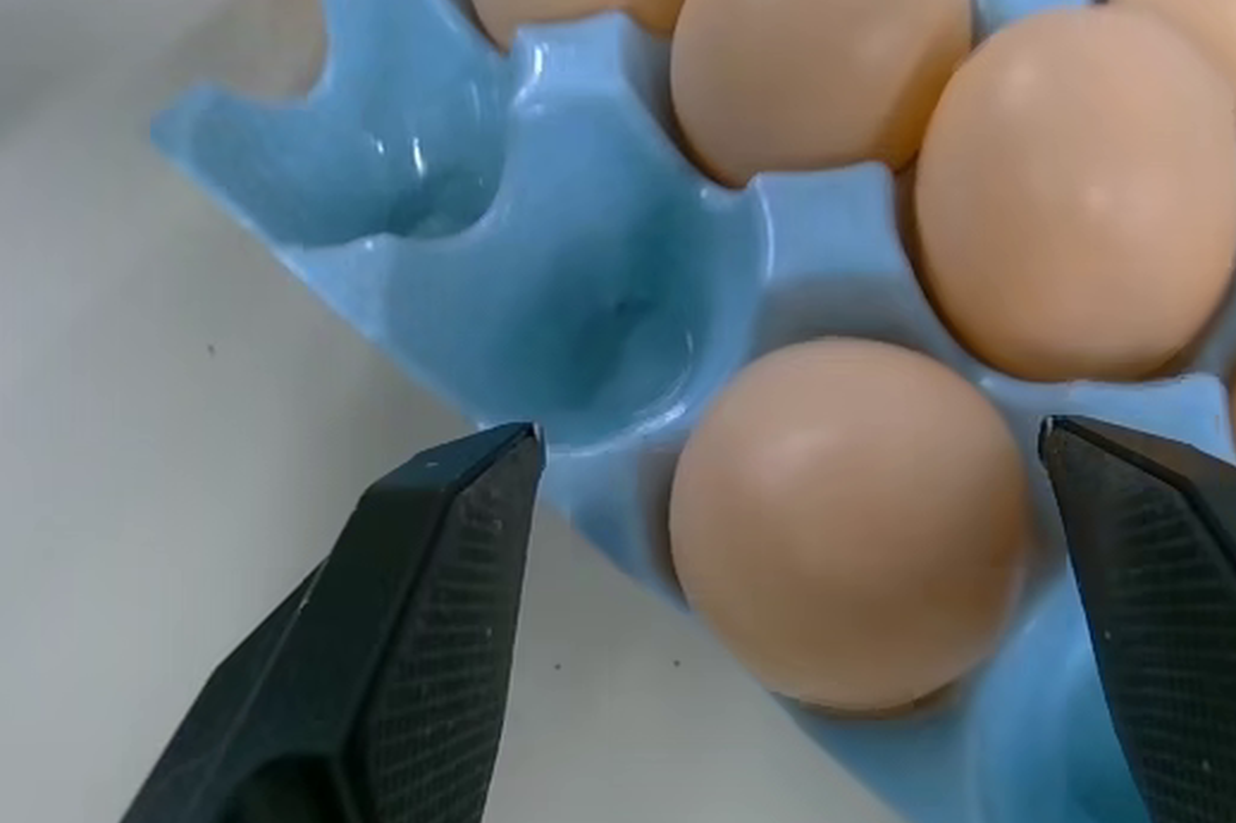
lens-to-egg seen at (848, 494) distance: 8.8 cm.
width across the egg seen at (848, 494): 3.6 cm.
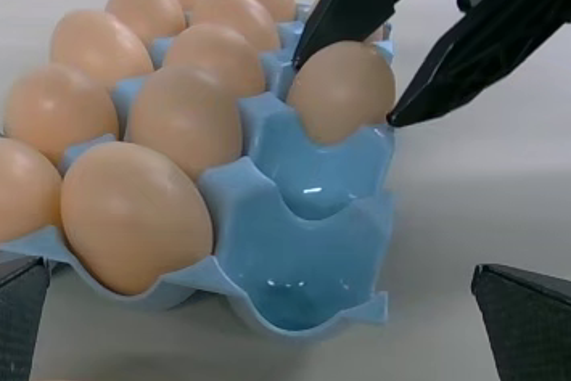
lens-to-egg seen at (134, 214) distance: 16.8 cm.
